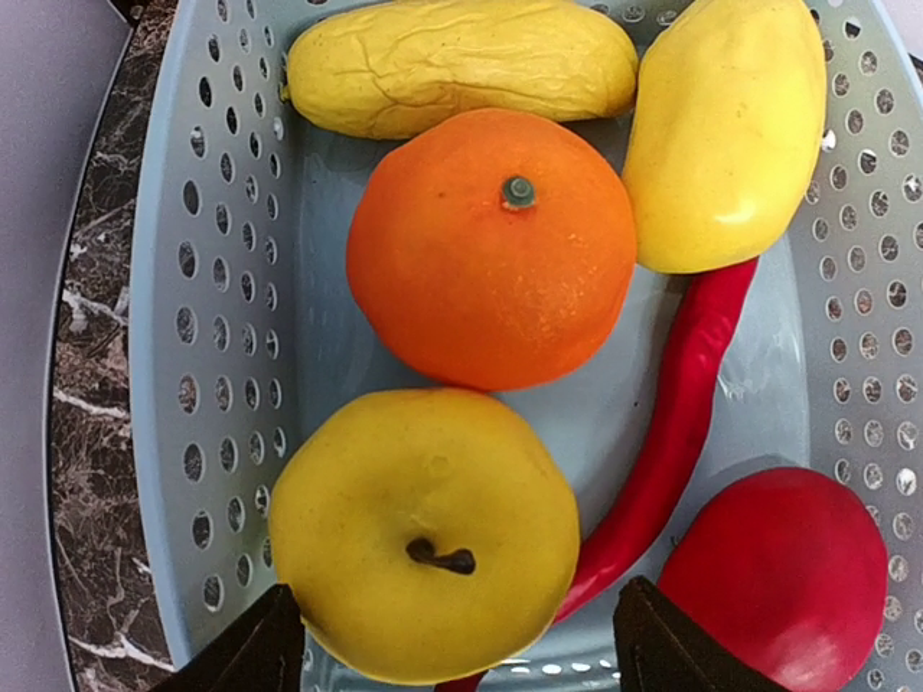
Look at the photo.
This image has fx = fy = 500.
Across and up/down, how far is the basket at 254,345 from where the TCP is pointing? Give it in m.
0.059 meters to the left and 0.033 meters up to line up with the basket at 254,345.
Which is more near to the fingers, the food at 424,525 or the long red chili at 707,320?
That's the food.
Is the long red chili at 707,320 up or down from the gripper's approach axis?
For pointing at the long red chili at 707,320, the required vertical shift in the gripper's frame is up.
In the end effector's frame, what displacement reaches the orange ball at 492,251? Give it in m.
Shift 0.006 meters to the right, 0.064 meters up and 0.038 meters forward.
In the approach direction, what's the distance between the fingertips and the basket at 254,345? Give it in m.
0.061 meters forward.
